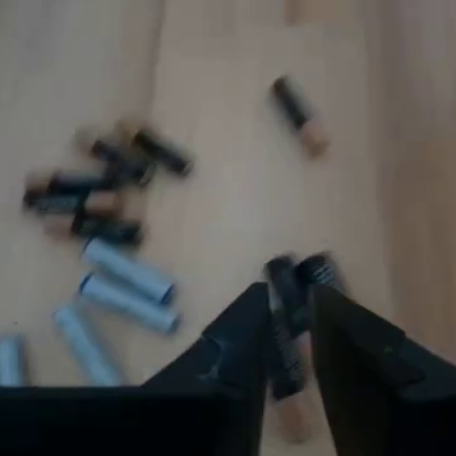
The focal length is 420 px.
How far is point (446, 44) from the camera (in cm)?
23.0
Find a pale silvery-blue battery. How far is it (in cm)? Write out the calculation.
Position in the image: (87, 348)
Edge pixels: (74, 356), (101, 340)
Size in pixels = sqrt((101 - 74)^2 + (356 - 340)^2) = 31 px
True size: about 1.2 cm
Depth = focal length * true size / size in pixels = 420 * 1.2 / 31 = 16.3 cm
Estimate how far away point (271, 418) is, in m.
0.162
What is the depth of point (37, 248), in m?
0.192
